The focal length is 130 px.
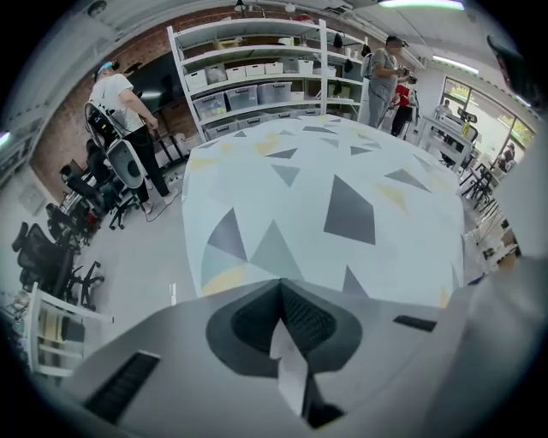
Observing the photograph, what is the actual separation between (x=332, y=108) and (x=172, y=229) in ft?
11.75

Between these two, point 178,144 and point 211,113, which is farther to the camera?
point 178,144

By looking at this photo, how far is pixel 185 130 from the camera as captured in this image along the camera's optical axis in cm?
172.1

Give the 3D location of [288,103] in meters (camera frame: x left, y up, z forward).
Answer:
(-0.158, 1.701, 1.539)

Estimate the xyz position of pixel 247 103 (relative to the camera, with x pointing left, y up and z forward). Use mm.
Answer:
(428, 1575, 1402)

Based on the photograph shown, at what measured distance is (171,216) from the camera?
4.108ft

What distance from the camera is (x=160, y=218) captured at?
124.4 cm

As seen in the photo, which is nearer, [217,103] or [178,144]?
[217,103]

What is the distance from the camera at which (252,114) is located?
1.61 meters

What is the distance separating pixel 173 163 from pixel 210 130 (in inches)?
46.00

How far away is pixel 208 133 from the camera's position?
1438mm

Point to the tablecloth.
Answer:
(300,205)

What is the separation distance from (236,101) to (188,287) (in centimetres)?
217.1

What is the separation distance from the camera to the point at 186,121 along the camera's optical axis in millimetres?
1614

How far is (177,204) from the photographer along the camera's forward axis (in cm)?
134.0

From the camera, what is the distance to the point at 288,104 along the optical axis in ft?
5.10

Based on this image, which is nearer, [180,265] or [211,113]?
[180,265]

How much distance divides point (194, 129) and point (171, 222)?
175.3 centimetres
